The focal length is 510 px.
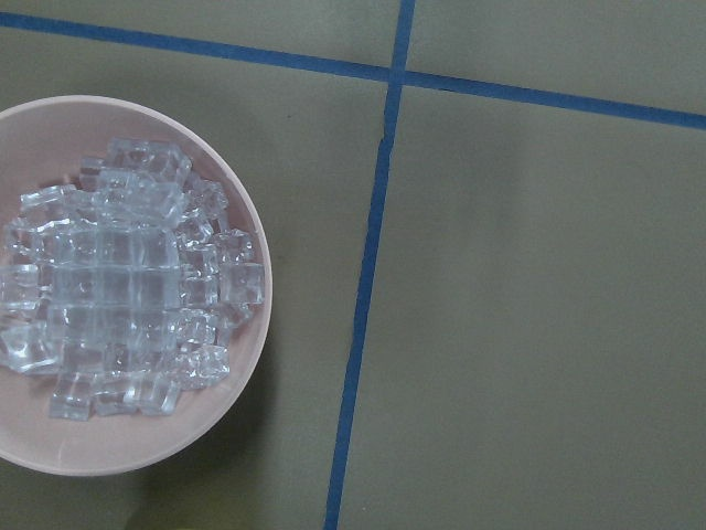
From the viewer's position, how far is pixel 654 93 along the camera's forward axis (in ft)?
1.198

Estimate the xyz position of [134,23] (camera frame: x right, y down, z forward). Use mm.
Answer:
(-156, -170, 360)

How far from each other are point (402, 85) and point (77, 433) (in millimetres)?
309

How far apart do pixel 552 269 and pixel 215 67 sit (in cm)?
28.1

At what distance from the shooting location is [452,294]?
36.8 cm

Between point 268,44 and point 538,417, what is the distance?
13.05 inches

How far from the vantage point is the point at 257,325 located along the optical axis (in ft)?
1.002

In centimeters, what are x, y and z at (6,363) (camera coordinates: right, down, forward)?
(-20.9, 6.0, 30.4)

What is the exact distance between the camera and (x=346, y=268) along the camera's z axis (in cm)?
36.7

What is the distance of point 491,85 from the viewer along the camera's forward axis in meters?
0.364

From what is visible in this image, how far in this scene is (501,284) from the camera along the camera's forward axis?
14.50 inches

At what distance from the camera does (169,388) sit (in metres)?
0.313

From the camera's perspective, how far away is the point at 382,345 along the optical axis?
369 mm

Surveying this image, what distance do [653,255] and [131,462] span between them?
1.206 feet

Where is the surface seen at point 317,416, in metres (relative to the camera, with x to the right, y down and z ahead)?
(-0.027, 0.111, 0.370)

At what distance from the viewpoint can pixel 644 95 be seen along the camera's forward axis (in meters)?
0.365

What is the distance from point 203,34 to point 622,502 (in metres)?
0.455

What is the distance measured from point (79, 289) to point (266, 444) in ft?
0.547
